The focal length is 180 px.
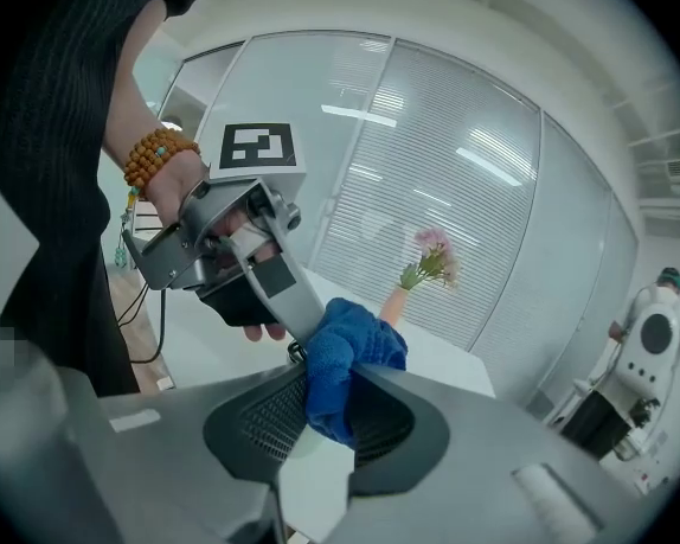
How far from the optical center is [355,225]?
885mm

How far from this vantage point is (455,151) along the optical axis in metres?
0.737

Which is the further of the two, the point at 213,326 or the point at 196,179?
the point at 213,326

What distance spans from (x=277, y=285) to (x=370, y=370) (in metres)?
0.071

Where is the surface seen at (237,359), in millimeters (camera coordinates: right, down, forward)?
(-153, 132, 228)

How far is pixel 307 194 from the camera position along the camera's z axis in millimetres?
887

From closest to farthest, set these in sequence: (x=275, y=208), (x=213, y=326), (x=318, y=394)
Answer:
(x=318, y=394)
(x=275, y=208)
(x=213, y=326)

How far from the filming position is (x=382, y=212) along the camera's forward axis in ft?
2.811

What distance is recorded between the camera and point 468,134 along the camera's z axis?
2.303 feet

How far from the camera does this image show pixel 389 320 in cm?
46.5

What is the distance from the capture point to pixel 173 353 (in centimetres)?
18.1

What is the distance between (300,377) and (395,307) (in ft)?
1.355

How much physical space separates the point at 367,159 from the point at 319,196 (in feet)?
1.021

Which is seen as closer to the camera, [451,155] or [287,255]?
[287,255]

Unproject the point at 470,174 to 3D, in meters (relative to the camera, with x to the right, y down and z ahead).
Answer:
(0.679, -0.504, 0.748)

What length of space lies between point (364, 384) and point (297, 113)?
48.26 inches

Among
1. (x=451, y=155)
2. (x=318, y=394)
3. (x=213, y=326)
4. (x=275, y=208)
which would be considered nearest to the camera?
(x=318, y=394)

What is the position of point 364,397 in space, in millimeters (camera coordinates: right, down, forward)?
(13, 65, 81)

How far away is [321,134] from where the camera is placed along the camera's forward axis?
817 mm

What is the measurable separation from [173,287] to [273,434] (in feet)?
0.382

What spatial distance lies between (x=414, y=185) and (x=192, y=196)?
93.9 centimetres

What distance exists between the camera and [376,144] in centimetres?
79.6

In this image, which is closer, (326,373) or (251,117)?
(326,373)
